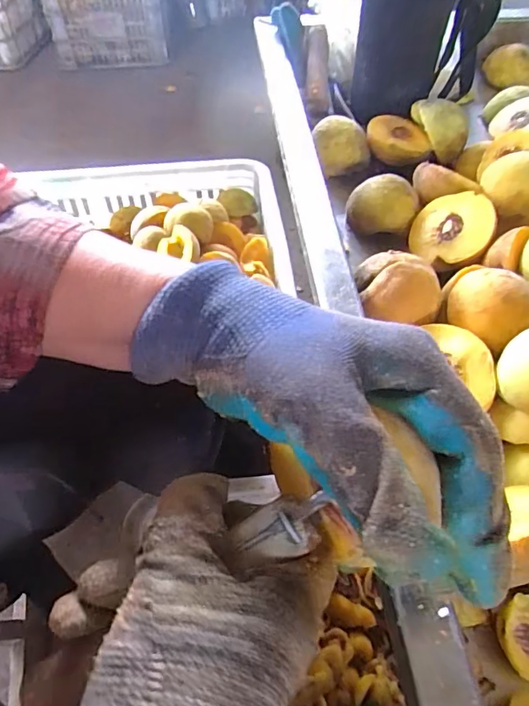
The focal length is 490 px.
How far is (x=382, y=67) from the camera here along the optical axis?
1.573 feet

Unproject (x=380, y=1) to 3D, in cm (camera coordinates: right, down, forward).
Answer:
(10.4, -31.4, 43.9)

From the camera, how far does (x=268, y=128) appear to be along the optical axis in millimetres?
1433

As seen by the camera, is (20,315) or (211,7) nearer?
(20,315)

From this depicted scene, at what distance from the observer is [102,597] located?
0.16 metres

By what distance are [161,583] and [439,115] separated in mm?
483

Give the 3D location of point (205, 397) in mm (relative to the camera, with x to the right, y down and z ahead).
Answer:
(-23, 18, 193)

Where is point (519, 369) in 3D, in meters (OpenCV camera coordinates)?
(0.145, 0.009, 0.279)

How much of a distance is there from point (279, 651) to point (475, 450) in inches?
3.41

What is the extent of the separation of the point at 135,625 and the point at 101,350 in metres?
0.12

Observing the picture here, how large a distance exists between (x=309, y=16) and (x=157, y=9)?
1.04m

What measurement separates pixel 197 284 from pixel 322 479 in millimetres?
84

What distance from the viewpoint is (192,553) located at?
157 mm

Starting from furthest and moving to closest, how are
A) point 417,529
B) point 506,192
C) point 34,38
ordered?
point 34,38
point 506,192
point 417,529

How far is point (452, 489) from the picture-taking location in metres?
0.16

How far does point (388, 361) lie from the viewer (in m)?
0.16

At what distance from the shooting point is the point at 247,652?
0.459 ft

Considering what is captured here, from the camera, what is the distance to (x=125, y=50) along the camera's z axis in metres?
1.49

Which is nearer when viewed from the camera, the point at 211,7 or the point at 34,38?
the point at 34,38

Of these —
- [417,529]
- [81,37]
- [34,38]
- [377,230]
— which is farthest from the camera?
[34,38]

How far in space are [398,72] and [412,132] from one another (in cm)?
5.8

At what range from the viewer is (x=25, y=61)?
1.50 metres
